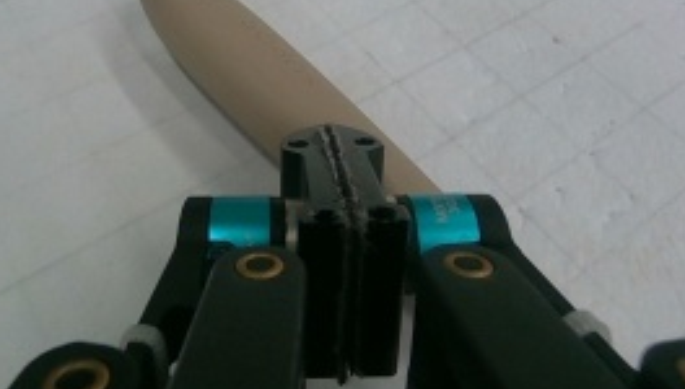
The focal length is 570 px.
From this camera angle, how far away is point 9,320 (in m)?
0.099

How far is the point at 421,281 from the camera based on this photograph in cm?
6.8

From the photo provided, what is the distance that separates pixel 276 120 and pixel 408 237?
4.0 centimetres

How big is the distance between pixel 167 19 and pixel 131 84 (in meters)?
0.018

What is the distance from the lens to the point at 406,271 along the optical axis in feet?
0.249

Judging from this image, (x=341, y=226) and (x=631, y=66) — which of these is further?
(x=631, y=66)

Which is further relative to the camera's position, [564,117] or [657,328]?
[564,117]

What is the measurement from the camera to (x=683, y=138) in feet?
0.475

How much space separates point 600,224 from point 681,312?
0.071 feet

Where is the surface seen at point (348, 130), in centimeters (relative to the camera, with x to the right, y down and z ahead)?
(0.1, -1.0, 9.0)

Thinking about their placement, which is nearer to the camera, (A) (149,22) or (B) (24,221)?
(B) (24,221)

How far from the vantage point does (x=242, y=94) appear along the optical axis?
0.107 m

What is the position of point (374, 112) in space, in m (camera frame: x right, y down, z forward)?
(0.007, -0.020, 0.136)

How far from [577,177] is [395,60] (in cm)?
5.0

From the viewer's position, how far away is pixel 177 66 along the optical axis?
132mm

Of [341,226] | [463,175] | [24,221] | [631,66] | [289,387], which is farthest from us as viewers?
[631,66]

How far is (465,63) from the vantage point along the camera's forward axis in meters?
0.148

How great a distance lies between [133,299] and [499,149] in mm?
87

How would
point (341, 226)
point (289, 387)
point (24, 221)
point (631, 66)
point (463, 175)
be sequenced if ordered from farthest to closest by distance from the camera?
point (631, 66) → point (463, 175) → point (24, 221) → point (341, 226) → point (289, 387)

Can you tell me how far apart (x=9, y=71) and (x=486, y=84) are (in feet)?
0.387

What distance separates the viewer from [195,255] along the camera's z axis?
0.071 m

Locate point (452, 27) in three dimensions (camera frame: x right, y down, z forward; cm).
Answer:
(2.9, -4.5, 15.4)

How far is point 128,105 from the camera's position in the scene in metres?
0.126
